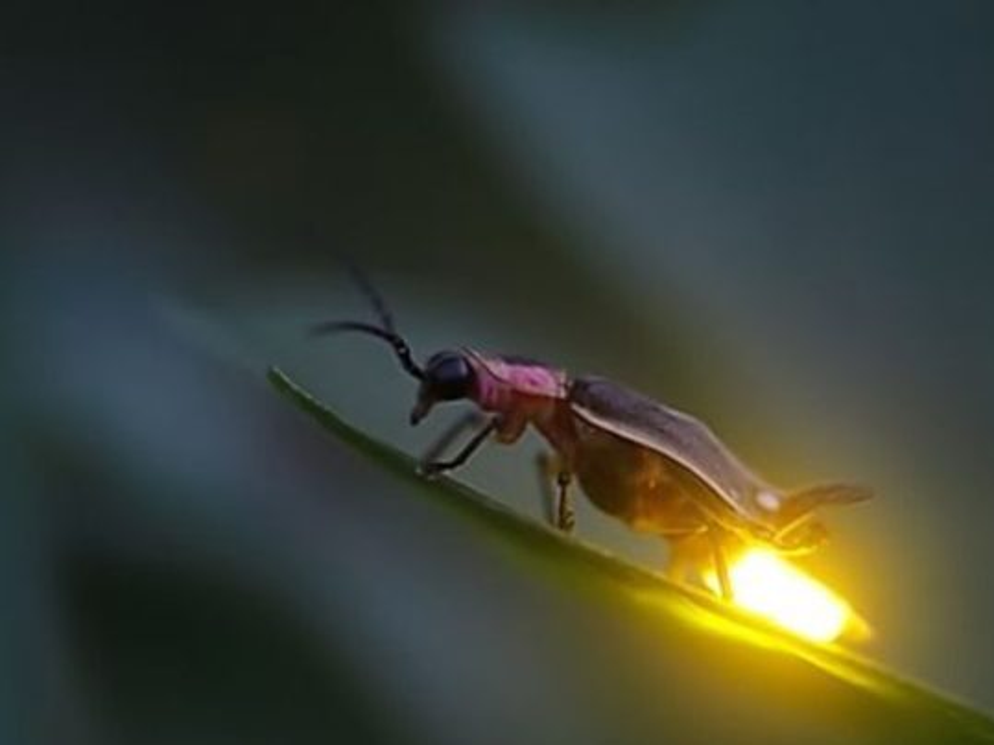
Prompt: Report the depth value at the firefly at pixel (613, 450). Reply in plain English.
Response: About 8.9 cm.

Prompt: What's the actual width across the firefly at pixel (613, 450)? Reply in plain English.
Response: 0.4 cm or so.

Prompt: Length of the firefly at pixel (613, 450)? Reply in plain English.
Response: 1.4 cm end to end.

